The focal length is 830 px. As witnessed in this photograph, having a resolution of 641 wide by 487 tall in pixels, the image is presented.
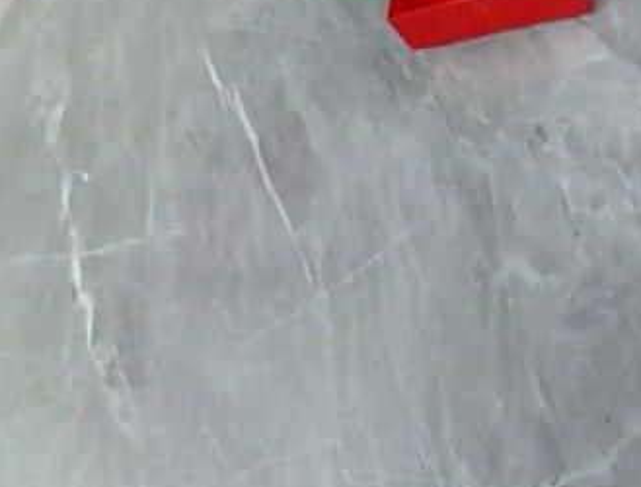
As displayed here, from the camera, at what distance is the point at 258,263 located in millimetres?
286

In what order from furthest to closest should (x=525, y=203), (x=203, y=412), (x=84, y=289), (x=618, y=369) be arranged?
(x=84, y=289) > (x=203, y=412) > (x=525, y=203) > (x=618, y=369)

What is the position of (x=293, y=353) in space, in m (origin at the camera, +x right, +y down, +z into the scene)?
(-0.009, 0.035, 0.261)

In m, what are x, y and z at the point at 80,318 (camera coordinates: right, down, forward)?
(-0.103, 0.029, 0.337)

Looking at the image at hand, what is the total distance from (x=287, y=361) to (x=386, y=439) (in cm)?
4.7

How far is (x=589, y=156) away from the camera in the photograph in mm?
226

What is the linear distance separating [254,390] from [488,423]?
8.4 cm

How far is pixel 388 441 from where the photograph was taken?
22.9 cm

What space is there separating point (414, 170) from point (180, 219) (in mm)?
104

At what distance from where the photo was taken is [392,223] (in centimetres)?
25.8

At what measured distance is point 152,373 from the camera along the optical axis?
29.8 centimetres

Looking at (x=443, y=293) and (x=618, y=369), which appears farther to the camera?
(x=443, y=293)

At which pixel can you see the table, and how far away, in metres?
(462, 308), 0.231 metres

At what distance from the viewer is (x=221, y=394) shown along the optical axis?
274 mm

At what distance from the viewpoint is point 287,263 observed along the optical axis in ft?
0.91

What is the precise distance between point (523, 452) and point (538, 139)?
93 mm

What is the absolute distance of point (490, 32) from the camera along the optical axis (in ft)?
0.86

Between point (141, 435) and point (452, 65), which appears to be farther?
point (141, 435)
